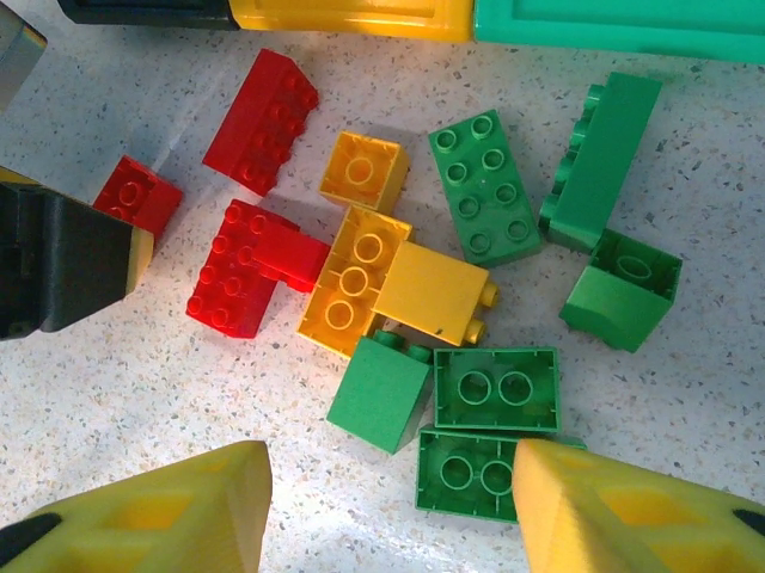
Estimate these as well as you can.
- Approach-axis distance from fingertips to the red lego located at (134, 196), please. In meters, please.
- Roughly 0.18 m ahead of the tips.
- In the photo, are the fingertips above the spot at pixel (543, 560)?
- Yes.
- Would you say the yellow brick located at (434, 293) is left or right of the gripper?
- Right, judging by the image.
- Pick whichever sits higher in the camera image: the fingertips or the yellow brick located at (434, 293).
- In the camera image, the yellow brick located at (434, 293) appears higher than the fingertips.
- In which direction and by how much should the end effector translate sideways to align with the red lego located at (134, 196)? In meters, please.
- Roughly 0.14 m left.
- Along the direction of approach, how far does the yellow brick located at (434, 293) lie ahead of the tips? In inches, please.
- 4 in or so.
